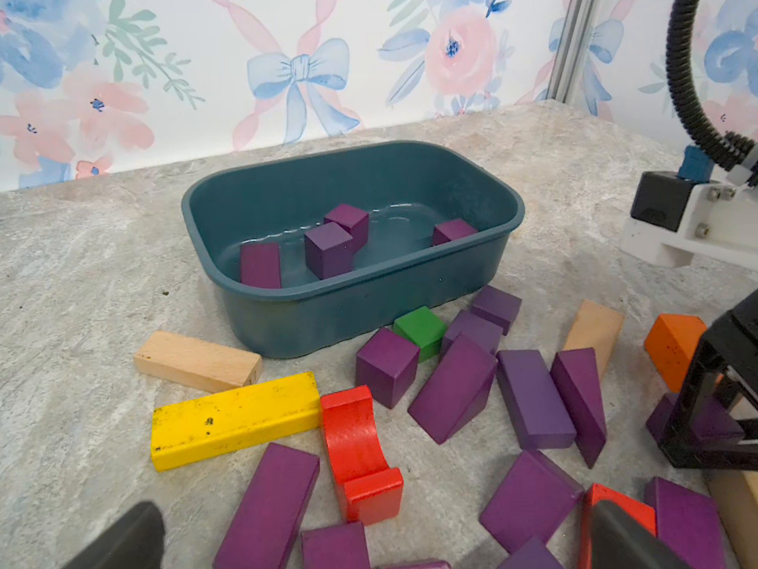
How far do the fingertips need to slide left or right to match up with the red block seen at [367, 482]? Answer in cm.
left: 0.5
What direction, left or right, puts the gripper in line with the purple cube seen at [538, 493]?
right
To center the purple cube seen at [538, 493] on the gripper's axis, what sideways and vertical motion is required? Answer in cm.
right: 7.7, then down: 10.0
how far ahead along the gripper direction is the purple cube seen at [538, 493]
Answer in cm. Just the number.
8.1
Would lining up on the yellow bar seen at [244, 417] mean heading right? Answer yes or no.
no
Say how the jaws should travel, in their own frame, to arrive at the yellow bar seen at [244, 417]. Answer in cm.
left: 7.3, then down: 9.1, then forward: 11.9
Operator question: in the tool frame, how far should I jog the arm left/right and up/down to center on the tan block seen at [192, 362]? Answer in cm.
left: 11.4, then down: 8.4
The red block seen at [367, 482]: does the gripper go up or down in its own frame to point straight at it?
down
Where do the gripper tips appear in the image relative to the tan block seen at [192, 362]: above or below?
below
